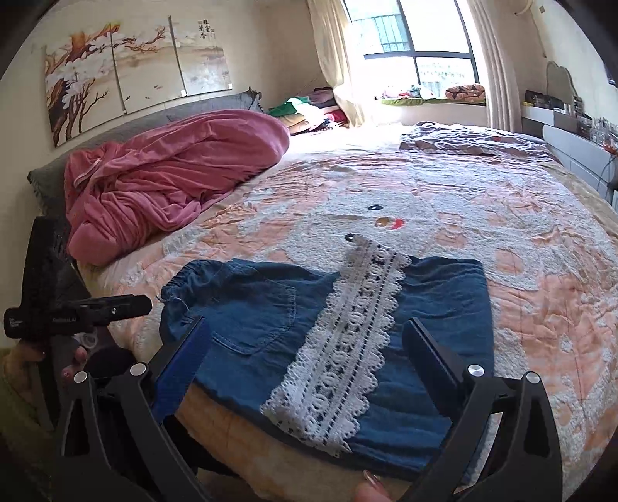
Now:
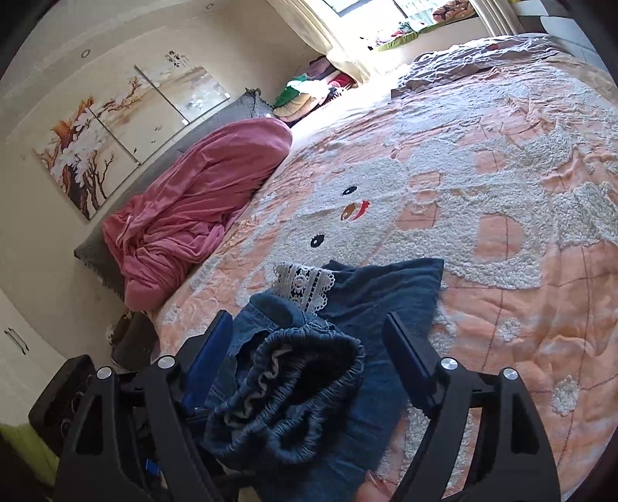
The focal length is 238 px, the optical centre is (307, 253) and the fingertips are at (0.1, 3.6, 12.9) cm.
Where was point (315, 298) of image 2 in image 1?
[393, 271]
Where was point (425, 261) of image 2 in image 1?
[475, 261]
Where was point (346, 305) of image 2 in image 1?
[420, 280]
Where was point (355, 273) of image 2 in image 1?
[425, 259]
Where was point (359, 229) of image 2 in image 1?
[402, 236]
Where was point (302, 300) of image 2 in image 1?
[383, 268]
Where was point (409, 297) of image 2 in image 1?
[474, 278]
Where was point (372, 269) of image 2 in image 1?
[440, 259]
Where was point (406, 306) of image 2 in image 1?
[473, 283]
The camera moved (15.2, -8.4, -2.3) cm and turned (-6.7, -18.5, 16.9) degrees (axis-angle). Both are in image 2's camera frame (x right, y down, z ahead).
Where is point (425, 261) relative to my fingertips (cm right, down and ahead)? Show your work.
In image 1: (475, 261)
Lens distortion: too large to triangulate
Estimated depth: about 17.1 cm
Right of the camera: about 9.3 cm
Down from the camera: about 0.6 cm
Offset = (right, down, depth) - fingertips = (9.3, 0.6, 17.1) - (0.1, 3.6, 12.9) = (9.2, -3.0, 4.2) cm
Is that point where the fingertips would close? no
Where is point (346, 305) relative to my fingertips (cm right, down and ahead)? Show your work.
In image 1: (420, 280)
Lens distortion: too large to triangulate
Estimated depth: about 19.5 cm
Right of the camera: about 3.3 cm
Down from the camera: about 4.4 cm
Offset = (right, down, depth) - fingertips = (3.3, 4.4, 19.5) - (0.1, 3.6, 12.9) = (3.2, 0.8, 6.6) cm
Is that point where the fingertips would close? no
